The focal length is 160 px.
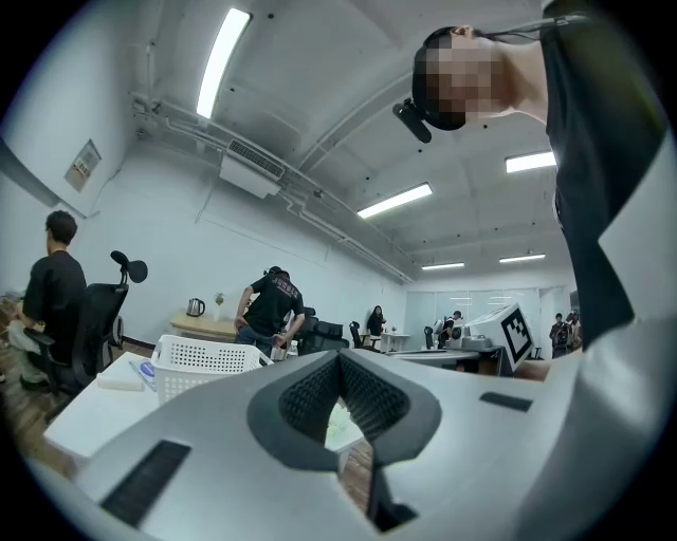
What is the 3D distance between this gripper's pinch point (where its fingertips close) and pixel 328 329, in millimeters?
1766

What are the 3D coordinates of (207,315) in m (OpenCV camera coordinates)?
(-1.894, 0.639, 1.893)

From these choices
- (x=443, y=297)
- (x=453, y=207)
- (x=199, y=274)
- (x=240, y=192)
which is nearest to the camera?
(x=199, y=274)

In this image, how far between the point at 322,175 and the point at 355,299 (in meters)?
3.142

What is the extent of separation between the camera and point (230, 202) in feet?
7.878

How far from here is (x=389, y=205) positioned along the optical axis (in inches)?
90.50

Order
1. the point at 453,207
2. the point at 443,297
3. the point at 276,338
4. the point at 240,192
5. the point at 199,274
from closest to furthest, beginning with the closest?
the point at 276,338
the point at 199,274
the point at 240,192
the point at 453,207
the point at 443,297

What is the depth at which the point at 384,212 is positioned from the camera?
3838 mm

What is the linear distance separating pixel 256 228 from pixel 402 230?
3.881m

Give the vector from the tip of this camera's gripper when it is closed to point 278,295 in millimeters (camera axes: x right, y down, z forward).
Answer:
(-584, 177, 1362)

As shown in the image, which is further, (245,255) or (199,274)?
(245,255)

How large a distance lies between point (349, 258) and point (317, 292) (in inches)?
53.91

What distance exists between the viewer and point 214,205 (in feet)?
7.263

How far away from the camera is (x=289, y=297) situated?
154.4 cm

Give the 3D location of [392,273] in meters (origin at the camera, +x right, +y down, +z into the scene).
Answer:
(1.941, 0.060, 5.539)

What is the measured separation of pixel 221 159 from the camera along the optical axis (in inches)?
81.09

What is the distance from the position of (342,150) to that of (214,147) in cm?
208.9

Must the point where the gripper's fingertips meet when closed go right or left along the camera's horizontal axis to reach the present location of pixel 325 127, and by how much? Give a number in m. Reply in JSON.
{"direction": "left", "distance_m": 0.190}

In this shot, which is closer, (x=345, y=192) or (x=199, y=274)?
(x=199, y=274)

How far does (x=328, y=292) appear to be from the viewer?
372.7cm

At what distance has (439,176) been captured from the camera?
7.985ft

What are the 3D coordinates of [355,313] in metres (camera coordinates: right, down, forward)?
(0.470, 1.145, 4.256)

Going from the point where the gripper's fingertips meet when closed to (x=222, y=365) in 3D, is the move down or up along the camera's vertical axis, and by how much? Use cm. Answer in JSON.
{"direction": "down", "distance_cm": 31.3}

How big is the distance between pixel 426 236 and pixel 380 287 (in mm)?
2218

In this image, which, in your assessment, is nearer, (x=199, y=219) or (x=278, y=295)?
(x=278, y=295)

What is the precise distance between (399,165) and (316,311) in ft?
10.989

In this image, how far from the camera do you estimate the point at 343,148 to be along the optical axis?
227.5cm
